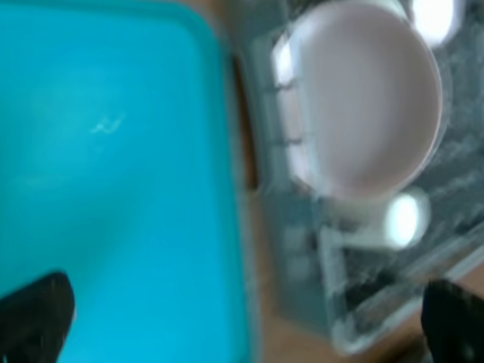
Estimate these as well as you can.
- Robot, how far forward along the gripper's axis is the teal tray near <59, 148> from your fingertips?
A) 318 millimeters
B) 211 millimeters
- B
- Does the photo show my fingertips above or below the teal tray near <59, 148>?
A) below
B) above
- A
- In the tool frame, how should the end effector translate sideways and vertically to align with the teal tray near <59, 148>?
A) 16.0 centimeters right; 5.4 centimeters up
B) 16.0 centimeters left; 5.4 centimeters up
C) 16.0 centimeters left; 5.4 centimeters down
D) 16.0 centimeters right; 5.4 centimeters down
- C
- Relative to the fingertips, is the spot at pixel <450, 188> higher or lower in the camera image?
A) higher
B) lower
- A
